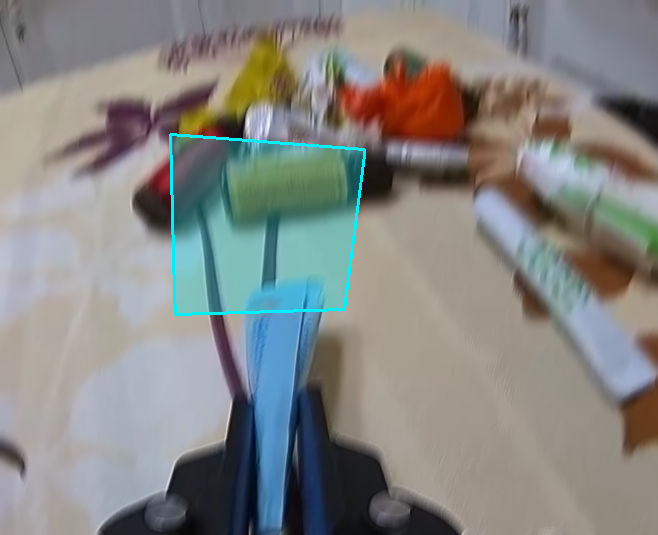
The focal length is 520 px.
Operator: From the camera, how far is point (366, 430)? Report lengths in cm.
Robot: 14.0
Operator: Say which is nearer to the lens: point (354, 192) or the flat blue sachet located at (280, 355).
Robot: flat blue sachet located at (280, 355)
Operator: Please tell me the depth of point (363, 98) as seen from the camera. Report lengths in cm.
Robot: 24.6
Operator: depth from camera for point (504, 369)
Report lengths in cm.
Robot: 15.2
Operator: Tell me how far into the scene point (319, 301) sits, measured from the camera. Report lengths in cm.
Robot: 14.4
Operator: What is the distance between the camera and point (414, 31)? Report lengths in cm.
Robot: 40.4
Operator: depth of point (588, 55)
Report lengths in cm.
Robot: 61.7
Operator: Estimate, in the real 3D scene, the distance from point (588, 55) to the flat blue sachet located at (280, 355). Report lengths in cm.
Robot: 69.8
